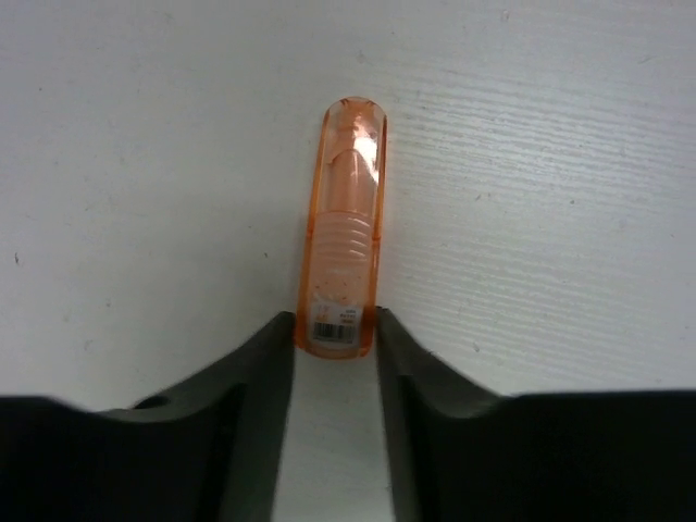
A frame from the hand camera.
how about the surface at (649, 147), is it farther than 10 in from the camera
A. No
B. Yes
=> A. No
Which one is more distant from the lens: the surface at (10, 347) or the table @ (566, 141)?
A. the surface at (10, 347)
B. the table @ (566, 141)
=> A. the surface at (10, 347)
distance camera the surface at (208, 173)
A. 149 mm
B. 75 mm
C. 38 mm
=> A. 149 mm
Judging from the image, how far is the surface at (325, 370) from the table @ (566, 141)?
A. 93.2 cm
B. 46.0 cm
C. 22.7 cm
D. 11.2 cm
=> D. 11.2 cm
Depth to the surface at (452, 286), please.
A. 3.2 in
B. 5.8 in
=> B. 5.8 in
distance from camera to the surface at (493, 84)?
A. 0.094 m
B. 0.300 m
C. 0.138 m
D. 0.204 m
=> C. 0.138 m
